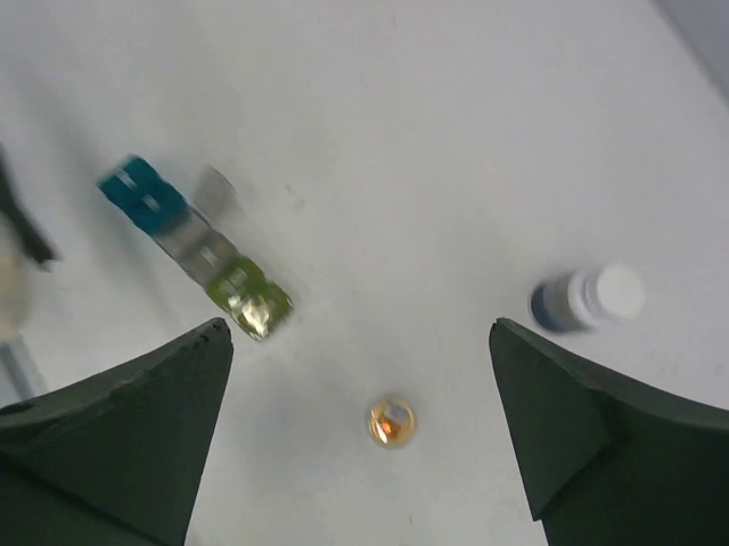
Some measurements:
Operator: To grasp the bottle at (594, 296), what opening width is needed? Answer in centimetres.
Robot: 4.5 cm.
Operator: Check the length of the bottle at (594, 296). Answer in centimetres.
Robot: 9.1 cm.
